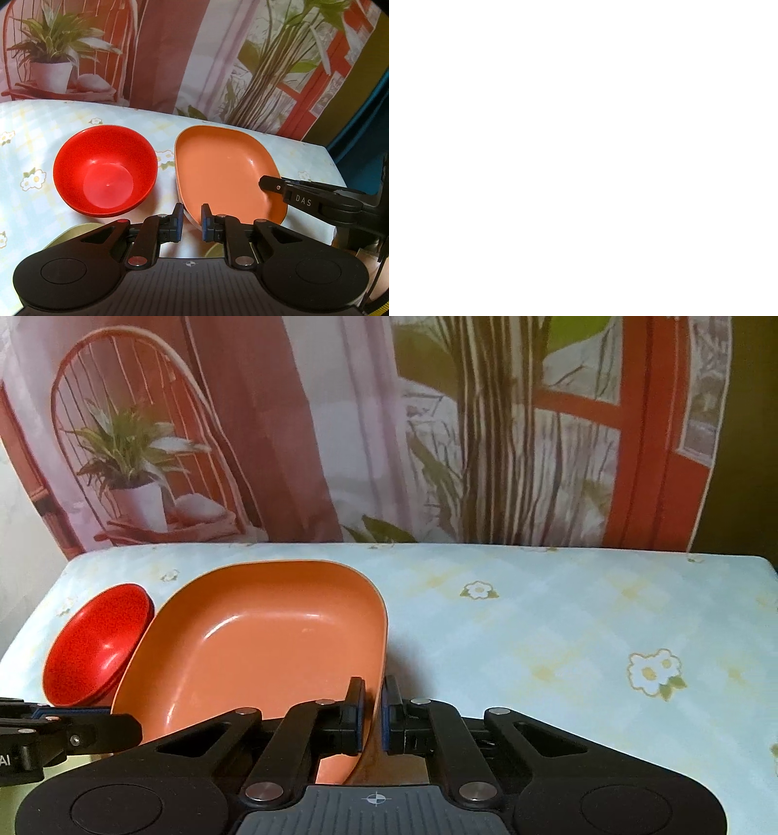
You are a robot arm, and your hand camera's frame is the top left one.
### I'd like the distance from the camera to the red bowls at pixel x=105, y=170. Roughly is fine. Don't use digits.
Twenty-one centimetres

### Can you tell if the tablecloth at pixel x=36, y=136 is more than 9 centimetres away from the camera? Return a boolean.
True

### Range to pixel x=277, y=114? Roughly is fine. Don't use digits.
Forty centimetres

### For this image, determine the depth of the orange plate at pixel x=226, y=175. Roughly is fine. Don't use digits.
Twenty-two centimetres

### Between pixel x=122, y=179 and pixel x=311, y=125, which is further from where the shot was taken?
Pixel x=311, y=125

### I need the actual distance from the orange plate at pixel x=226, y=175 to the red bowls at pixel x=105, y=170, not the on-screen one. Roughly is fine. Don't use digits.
Fifteen centimetres

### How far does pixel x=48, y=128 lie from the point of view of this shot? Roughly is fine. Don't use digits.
Twenty-four centimetres

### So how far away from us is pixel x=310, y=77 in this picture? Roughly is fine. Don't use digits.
Thirty-two centimetres

